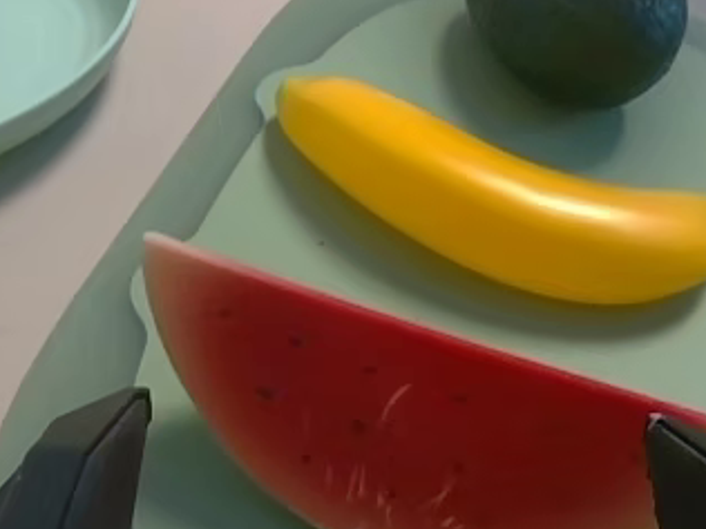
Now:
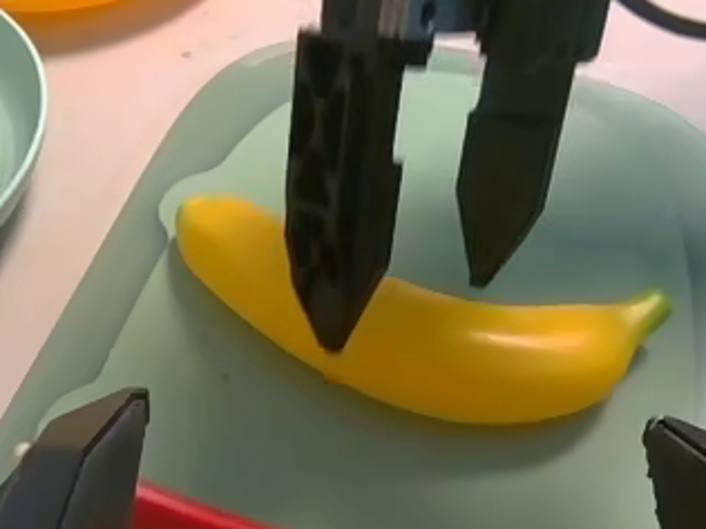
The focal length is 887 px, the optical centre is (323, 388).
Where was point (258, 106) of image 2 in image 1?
[351, 14]
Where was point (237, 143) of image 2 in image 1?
[332, 44]
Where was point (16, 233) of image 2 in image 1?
[103, 105]
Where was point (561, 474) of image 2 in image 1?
[658, 360]
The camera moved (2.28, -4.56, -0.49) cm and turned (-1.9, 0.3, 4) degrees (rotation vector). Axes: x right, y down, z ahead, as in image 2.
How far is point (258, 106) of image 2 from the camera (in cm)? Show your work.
In image 1: (351, 14)
Lens distortion: small
Corrected for the turn = (351, 14) rotated by (1.9, -0.3, -4) degrees = (319, -22)
Disparity in y = -22 - 106 = -128 px
Pixels from centre = -22 - 388 = -410 px
Depth = (focal length * move down - pixels from centre * move ahead) / disparity = (887 * (-4.56) - (-410) * (-0.49)) / (-128) = (-4044.72 - 200.9) / (-128) = -4245.62 / (-128) = 33.2 cm
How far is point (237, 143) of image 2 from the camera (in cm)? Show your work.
In image 1: (332, 44)
Lens distortion: small
Corrected for the turn = (332, 44) rotated by (1.9, -0.3, -4) degrees = (302, 10)
Disparity in y = 10 - 143 = -133 px
Pixels from centre = 10 - 388 = -378 px
Depth = (focal length * move down - pixels from centre * move ahead) / disparity = (887 * (-4.56) - (-378) * (-0.49)) / (-133) = (-4044.72 - 185.22) / (-133) = -4229.94 / (-133) = 31.8 cm
